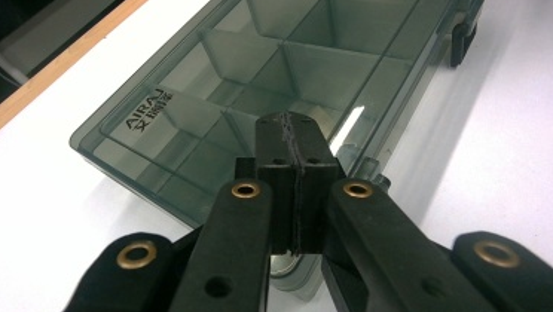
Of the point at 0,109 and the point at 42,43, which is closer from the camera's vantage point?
the point at 0,109

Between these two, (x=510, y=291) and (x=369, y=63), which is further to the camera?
(x=369, y=63)

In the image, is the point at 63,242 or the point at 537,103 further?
the point at 63,242

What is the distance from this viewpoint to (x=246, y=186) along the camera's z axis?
7.8 cm

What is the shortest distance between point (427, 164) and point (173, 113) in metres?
0.12

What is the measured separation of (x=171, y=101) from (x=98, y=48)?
21.2 cm

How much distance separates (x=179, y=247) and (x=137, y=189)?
2.84 inches

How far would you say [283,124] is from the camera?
11.1 cm

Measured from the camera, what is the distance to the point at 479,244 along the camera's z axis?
6.2 centimetres

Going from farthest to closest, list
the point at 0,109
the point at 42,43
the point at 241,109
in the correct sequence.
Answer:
the point at 42,43
the point at 0,109
the point at 241,109

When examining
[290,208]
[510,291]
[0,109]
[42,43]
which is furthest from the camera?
[42,43]

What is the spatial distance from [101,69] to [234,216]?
0.28 metres

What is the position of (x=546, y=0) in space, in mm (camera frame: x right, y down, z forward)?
(154, -89, 191)

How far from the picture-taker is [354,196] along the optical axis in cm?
7.4

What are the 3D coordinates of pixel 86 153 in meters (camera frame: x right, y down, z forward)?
(-0.090, -0.001, 0.148)

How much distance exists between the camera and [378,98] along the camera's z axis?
0.12 metres

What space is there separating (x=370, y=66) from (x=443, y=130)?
0.184ft

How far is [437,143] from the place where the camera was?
156 millimetres

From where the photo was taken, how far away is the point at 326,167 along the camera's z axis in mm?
82

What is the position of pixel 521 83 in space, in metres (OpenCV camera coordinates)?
(0.120, -0.035, 0.163)

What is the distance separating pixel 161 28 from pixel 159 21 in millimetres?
16

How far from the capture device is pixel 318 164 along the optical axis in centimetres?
8.2

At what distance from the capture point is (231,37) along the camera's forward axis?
0.593 ft
